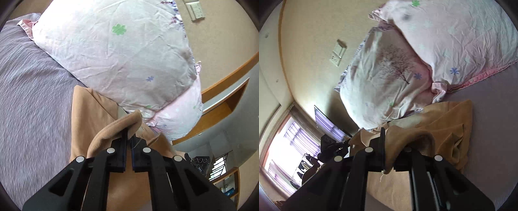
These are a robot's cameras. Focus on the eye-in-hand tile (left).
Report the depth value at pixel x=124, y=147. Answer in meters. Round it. 0.09m
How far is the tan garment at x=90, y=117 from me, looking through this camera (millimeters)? 175mm
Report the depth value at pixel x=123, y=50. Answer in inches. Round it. 7in
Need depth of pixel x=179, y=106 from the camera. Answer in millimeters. 456mm
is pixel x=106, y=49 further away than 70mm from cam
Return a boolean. true
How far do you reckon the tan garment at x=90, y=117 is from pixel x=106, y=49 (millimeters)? 128mm
